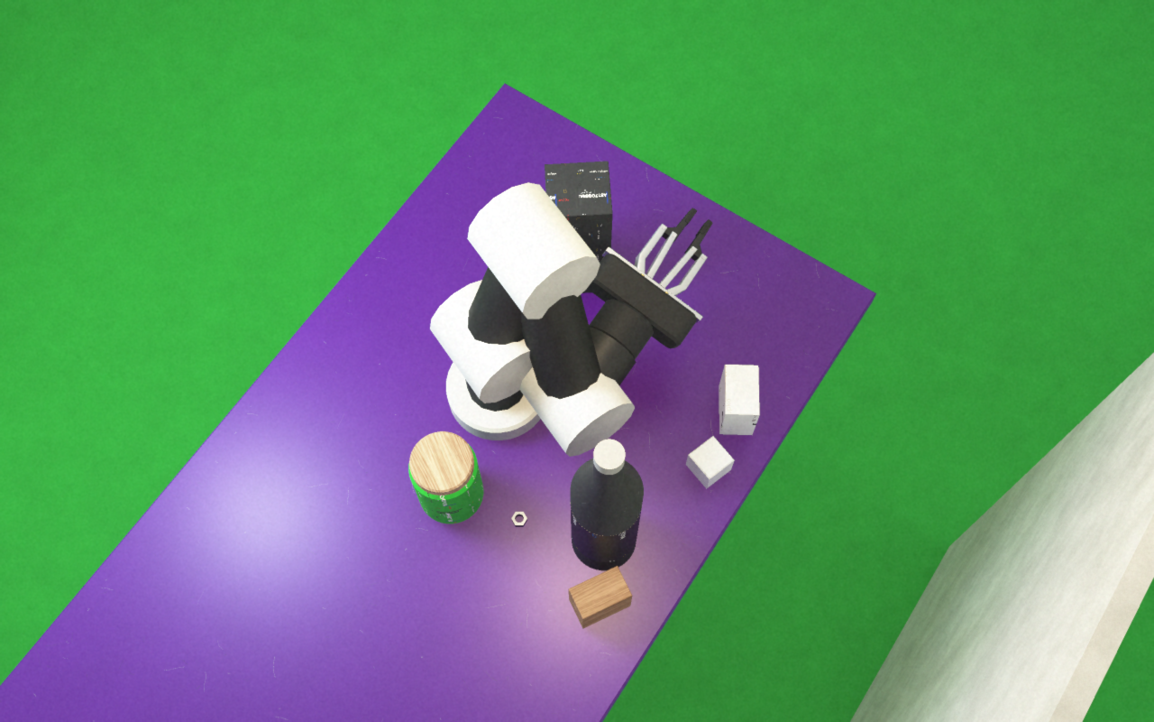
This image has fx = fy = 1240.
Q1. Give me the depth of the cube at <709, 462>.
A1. Somewhere near 1.44 meters.

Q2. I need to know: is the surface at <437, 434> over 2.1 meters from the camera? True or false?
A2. false

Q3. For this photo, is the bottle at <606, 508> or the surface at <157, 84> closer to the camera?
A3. The bottle at <606, 508>.

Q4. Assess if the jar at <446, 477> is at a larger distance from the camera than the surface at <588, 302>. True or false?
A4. false

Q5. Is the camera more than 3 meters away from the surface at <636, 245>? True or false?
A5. false

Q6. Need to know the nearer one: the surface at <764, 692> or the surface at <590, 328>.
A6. The surface at <590, 328>, it seems.

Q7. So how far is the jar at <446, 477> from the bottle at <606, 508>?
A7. Roughly 0.20 meters in a straight line.

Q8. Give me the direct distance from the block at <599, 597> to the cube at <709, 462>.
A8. ~0.21 meters

